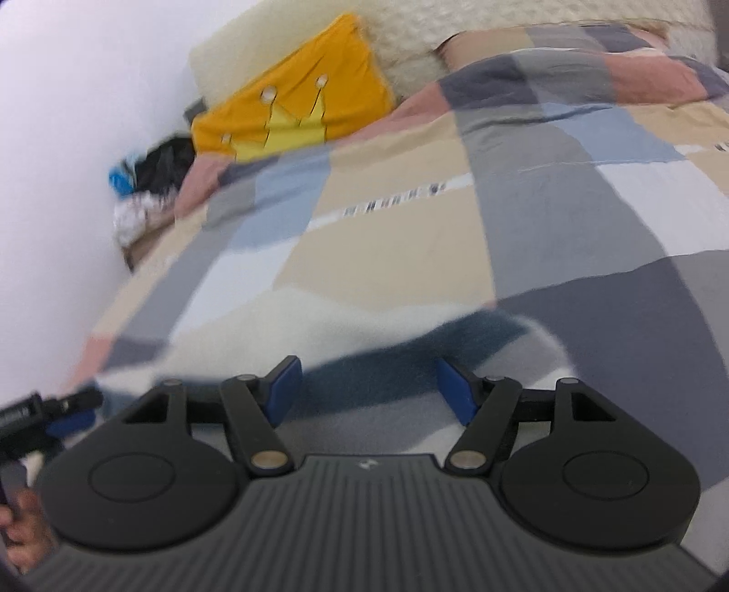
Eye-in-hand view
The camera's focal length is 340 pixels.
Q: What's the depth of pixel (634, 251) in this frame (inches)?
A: I'd estimate 8.9 inches.
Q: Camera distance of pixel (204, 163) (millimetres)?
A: Close to 803 millimetres.
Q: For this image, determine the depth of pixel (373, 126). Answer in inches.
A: Maybe 27.2 inches.
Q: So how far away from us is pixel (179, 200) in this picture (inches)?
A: Roughly 32.4 inches from the viewpoint.
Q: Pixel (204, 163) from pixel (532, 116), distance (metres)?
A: It's about 0.800 metres.
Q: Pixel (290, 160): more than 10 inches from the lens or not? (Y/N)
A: Y
